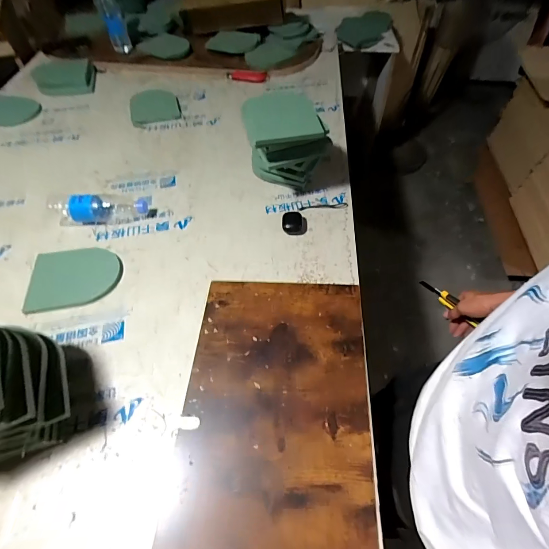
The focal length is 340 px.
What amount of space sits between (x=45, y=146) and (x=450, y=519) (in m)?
1.26

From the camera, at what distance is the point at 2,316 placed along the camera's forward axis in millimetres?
724

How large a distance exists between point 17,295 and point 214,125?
0.71m

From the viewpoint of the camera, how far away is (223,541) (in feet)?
1.64

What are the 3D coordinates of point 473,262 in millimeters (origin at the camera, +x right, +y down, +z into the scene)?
(1136, -65, 1811)

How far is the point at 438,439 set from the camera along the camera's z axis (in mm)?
388

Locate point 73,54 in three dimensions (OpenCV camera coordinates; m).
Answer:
(-0.737, -0.817, 1.342)

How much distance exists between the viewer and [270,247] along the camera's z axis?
0.80m

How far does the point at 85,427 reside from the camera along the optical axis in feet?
1.98

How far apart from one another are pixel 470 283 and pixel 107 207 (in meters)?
1.73

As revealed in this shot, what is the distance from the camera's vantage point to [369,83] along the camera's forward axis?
1970 millimetres

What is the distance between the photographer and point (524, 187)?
1.75 m

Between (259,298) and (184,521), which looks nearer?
(184,521)

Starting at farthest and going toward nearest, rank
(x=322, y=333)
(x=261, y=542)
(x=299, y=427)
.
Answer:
1. (x=322, y=333)
2. (x=299, y=427)
3. (x=261, y=542)

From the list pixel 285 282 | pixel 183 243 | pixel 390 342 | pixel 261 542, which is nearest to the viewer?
pixel 261 542

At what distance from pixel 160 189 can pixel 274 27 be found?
0.98 metres

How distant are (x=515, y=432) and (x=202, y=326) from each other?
560mm

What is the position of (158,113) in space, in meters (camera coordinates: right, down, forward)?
(-0.373, -0.526, 1.154)

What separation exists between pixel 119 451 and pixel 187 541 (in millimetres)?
174

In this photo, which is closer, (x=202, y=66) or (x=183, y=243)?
(x=183, y=243)

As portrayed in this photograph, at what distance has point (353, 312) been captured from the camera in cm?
68.4

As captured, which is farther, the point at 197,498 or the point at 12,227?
the point at 12,227

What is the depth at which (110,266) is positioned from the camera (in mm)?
784
